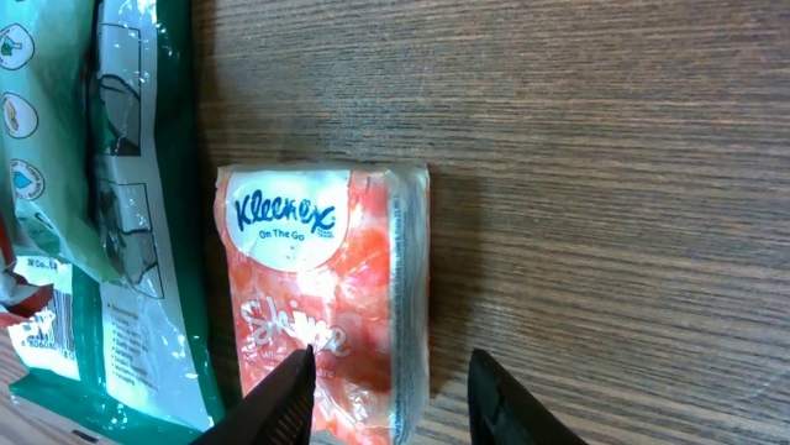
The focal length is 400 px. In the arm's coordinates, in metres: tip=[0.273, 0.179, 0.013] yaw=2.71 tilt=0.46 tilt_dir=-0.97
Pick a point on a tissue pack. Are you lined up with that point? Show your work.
Tissue pack: pixel (327, 284)
Going straight down, the gripper lands at: (390, 369)
Gap right in the picture ~ -0.015 m
Gap up in the picture ~ 0.019 m
Picture right, in the arm's axes = (cos(yaw), sin(yaw)) = (cos(2.71), sin(2.71)) = (-0.908, 0.418)
Picture up, in the arm's axes = (-sin(yaw), cos(yaw)) = (-0.418, -0.908)
Move = gap right * picture right + gap up * picture up = -0.015 * (-0.908, 0.418) + 0.019 * (-0.418, -0.908) = (0.006, -0.024) m
Target = tip + move = (0.273, 0.179) + (0.006, -0.024) = (0.279, 0.155) m
Distance to move = sqrt(0.006**2 + (-0.024)**2) = 0.025 m
Lined up (within 0.02 m)? 0.025 >= 0.02, so no
